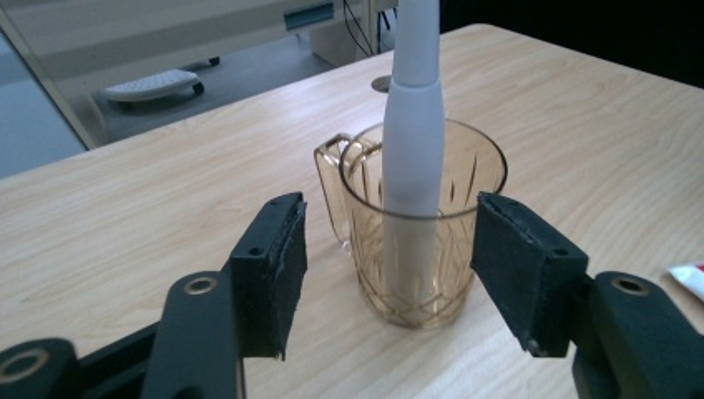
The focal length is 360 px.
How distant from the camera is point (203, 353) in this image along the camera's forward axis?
0.167 feet

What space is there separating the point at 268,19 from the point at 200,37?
248mm

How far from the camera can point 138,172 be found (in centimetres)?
34.9

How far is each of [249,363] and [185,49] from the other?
4.132ft

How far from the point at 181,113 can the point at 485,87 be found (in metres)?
1.48

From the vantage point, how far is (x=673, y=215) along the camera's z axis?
26.5 cm

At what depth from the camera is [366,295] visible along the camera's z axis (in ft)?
0.72

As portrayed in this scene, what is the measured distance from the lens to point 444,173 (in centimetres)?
21.4

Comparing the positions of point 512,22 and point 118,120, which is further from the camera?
point 118,120

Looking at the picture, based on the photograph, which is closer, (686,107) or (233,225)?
(233,225)

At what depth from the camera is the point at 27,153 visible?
1.08m

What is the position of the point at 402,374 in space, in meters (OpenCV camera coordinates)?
(0.027, 0.096, 0.197)

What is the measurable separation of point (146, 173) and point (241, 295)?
1.076 ft

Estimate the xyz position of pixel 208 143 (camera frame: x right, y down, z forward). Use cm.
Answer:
(-15.1, -5.8, 37.6)

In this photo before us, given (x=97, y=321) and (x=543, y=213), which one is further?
(x=543, y=213)

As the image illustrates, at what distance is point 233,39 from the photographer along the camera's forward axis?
49.77 inches

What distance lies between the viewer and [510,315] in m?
0.08

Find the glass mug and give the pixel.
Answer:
(424, 241)
